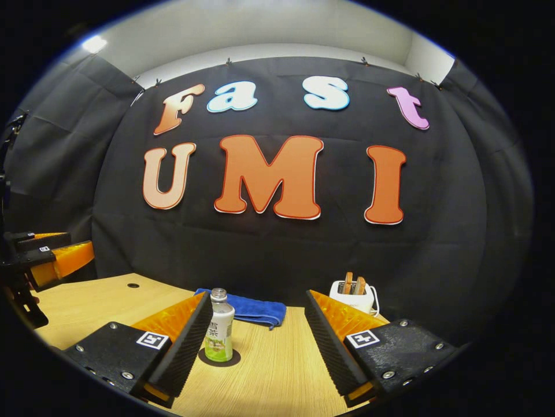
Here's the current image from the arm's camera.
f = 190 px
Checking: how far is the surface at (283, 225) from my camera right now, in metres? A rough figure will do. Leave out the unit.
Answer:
0.54
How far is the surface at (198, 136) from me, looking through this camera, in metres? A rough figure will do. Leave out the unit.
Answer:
0.61
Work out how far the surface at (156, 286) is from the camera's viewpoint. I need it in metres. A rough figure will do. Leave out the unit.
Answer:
0.55
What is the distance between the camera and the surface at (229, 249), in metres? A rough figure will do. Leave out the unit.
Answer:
0.56
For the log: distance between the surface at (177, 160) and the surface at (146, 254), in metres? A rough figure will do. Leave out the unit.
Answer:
0.45
